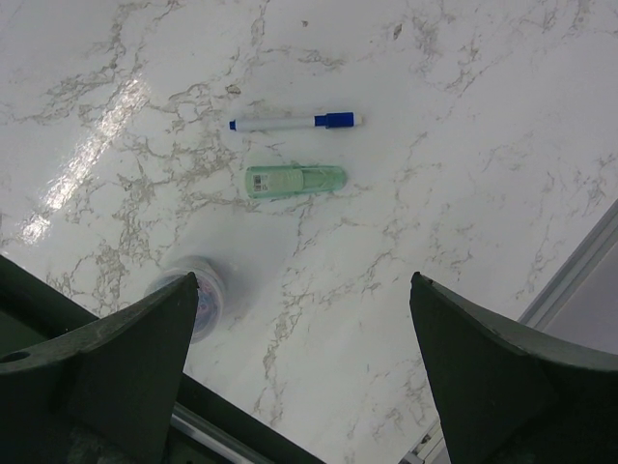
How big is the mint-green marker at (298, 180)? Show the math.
Physical span ≈ 8.7 cm
Endpoints: (245, 182), (346, 179)
Span in pixels = √((346 - 245)² + (182 - 179)²) = 101 px
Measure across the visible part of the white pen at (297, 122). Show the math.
Physical span ≈ 11.3 cm
Endpoints: (230, 127), (361, 118)
Span in pixels = √((361 - 230)² + (127 - 118)²) = 131 px
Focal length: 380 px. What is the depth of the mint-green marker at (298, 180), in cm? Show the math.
Depth = focal length · physical span / span in pixels = 380 · 8.7 / 101 = 32.7 cm
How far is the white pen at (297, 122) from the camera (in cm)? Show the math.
Depth = focal length · physical span / span in pixels = 380 · 11.3 / 131 = 32.8 cm
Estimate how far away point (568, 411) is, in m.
0.060
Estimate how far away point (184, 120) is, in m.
0.314
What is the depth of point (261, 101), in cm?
32.0
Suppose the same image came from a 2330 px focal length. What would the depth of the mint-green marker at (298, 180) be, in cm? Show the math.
Depth = focal length · physical span / span in pixels = 2330 · 8.7 / 101 = 200.7 cm
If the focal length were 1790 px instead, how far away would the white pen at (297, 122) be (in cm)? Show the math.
Depth = focal length · physical span / span in pixels = 1790 · 11.3 / 131 = 154.4 cm
